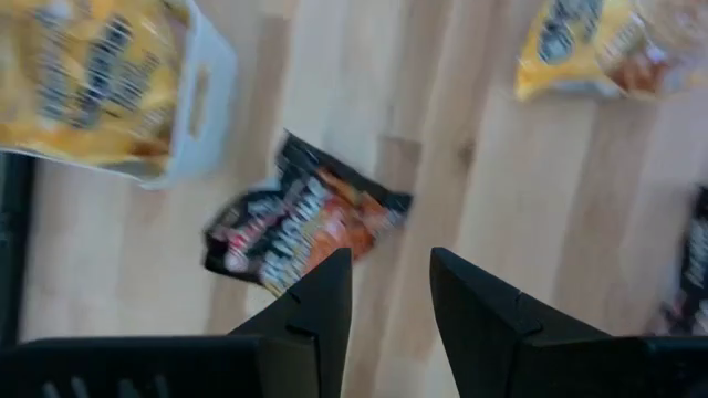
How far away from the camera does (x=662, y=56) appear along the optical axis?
238mm

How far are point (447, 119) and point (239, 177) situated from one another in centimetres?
18.9

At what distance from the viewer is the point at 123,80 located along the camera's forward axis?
0.226 meters

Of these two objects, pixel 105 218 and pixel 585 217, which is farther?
pixel 105 218

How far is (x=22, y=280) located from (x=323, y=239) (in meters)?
0.321

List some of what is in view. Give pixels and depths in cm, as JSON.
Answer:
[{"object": "white plastic bin", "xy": [205, 105], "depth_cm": 26.9}]

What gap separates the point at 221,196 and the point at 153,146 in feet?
0.266

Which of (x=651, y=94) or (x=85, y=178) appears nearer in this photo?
(x=651, y=94)

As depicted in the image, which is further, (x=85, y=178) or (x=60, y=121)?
(x=85, y=178)

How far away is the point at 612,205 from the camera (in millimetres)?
294

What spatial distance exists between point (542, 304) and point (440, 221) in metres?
0.242

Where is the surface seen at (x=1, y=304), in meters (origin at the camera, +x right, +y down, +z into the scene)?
(-0.341, 0.098, 0.341)

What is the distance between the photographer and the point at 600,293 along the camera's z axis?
30.0cm

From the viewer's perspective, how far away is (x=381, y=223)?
29.2cm

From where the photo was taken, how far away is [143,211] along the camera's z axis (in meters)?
0.334

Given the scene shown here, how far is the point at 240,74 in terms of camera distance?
1.030 feet

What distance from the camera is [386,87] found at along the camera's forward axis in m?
0.304

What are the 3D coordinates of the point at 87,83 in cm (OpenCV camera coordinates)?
(-17.8, -7.9, 23.5)
